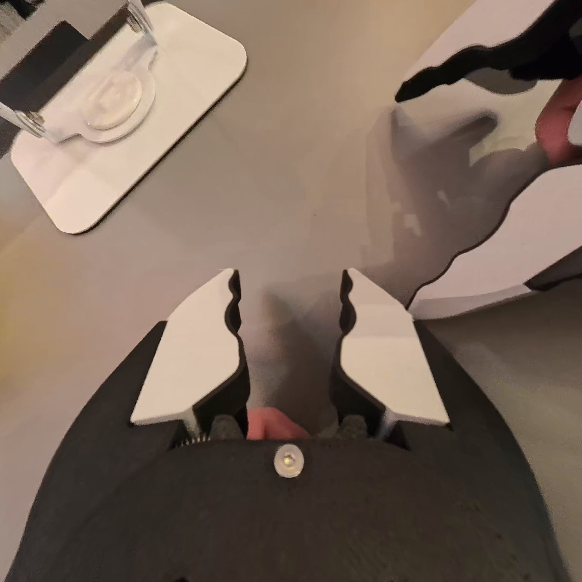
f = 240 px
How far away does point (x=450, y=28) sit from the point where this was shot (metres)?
Roughly 0.123m
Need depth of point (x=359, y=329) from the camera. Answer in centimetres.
Roughly 8.6cm
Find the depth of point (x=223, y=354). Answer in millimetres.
Roughly 76mm
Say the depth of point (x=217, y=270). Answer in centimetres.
Roughly 17.4cm
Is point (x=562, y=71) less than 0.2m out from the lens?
Yes
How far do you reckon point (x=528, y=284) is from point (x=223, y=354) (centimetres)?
Roughly 10.9cm
